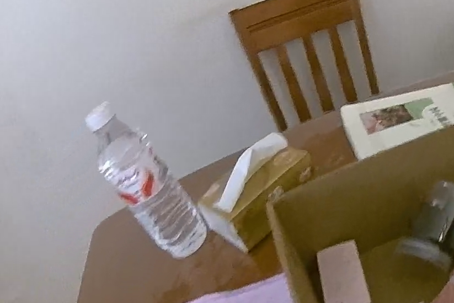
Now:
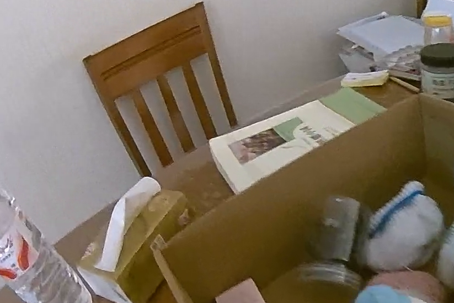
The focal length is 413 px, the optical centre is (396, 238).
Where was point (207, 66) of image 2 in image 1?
[353, 32]
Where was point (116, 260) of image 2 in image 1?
[233, 203]
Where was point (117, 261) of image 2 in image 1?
[235, 204]
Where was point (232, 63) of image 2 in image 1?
[379, 32]
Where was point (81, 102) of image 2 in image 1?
[225, 51]
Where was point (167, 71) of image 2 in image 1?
[313, 32]
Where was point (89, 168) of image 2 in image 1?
[226, 112]
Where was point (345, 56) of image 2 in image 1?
out of view
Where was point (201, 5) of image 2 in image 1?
out of view
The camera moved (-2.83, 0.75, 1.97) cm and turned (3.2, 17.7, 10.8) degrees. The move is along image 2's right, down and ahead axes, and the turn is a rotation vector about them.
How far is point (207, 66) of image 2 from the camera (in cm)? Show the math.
In image 1: (353, 32)
Lens distortion: too large to triangulate
Estimated depth: about 105.0 cm
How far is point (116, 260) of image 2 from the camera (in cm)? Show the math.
In image 1: (233, 203)
Lens distortion: too large to triangulate
Estimated depth: about 33.1 cm
